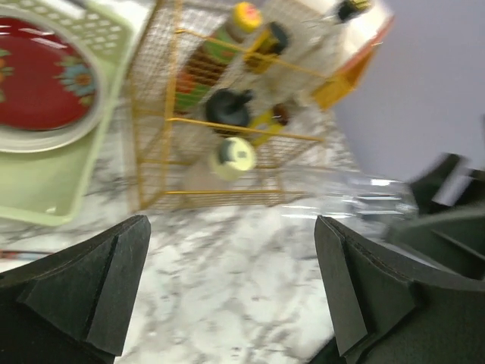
Question: If a hand at the photo's centre retreats from the pale green perforated tray at (x=44, y=185), does it go right or left?
Answer: Right

Question: Would the pale green perforated tray at (x=44, y=185) be cut away before the middle if you cropped the photo bit by bit from its left side?
Answer: Yes

